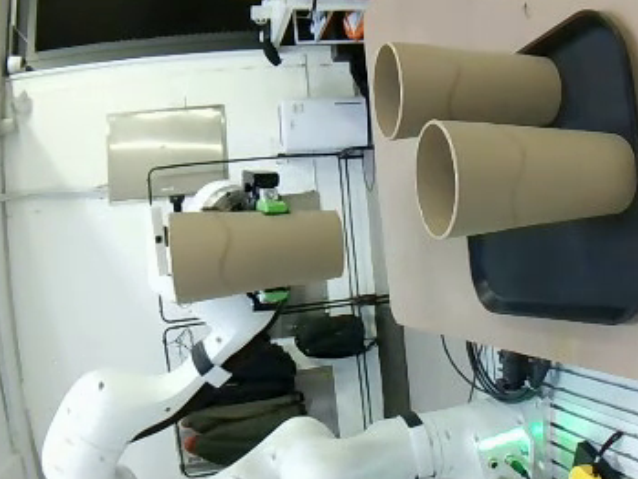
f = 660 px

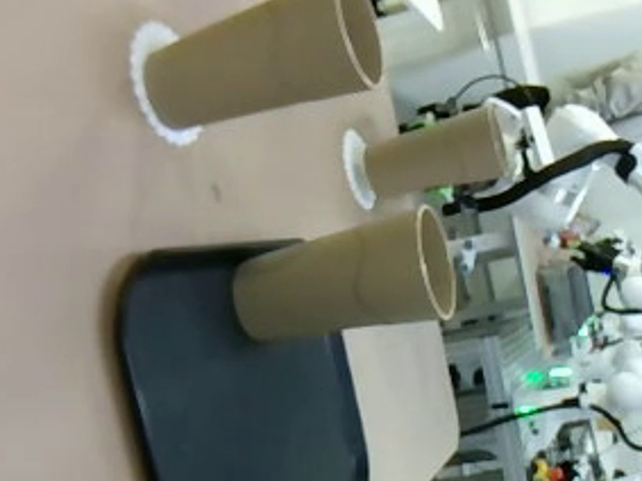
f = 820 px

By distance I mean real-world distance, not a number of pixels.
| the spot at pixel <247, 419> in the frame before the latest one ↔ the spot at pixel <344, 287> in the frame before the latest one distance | 3.5 ft. |
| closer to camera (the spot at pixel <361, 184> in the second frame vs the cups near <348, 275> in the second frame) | The cups near <348, 275> in the second frame. |
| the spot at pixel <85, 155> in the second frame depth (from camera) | 1.7 ft. |
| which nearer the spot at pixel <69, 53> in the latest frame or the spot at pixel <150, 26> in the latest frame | The spot at pixel <69, 53> in the latest frame. |
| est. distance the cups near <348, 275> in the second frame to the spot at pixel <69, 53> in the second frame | 0.8 ft. |
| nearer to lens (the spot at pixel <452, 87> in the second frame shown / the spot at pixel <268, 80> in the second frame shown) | The spot at pixel <268, 80> in the second frame shown. |
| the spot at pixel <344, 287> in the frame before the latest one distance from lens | 14.2 ft. |
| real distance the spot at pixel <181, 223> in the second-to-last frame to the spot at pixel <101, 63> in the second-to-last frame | 13.3 ft. |
